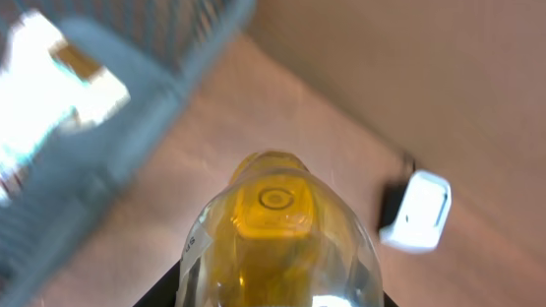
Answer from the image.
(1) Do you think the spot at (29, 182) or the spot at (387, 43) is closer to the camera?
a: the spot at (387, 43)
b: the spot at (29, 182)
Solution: b
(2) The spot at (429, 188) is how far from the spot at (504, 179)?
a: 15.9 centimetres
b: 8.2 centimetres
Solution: a
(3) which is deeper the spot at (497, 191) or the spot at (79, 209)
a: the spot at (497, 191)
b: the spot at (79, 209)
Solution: a
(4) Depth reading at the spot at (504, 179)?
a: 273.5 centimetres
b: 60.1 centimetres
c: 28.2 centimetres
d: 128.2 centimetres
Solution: b
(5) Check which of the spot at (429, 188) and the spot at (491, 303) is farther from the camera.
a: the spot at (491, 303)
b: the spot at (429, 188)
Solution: a
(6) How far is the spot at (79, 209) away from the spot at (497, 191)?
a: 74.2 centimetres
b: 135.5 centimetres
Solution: a
